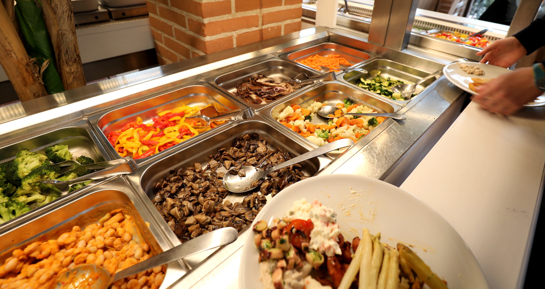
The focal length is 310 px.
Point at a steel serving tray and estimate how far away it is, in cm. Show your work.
Pixel: (203, 159)
Opposite edges: (143, 193), (290, 136)
Apparent size = √((290 - 143)² + (193 - 136)²) = 158 px
True size ≈ 33.3 cm
Depth = focal length · true size / apparent size = 310 · 33.3 / 158 = 65.3 cm
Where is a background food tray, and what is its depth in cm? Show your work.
Pixel: (160, 106)
Opposite edges: (98, 129), (229, 98)
Apparent size = √((229 - 98)² + (129 - 98)²) = 135 px
True size ≈ 34.2 cm
Depth = focal length · true size / apparent size = 310 · 34.2 / 135 = 78.5 cm
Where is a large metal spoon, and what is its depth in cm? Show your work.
Pixel: (261, 174)
Opposite edges: (224, 186), (351, 140)
Apparent size = √((351 - 224)² + (186 - 140)²) = 135 px
True size ≈ 26.5 cm
Depth = focal length · true size / apparent size = 310 · 26.5 / 135 = 60.9 cm
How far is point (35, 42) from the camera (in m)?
0.82
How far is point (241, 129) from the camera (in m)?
0.71
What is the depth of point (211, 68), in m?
0.88
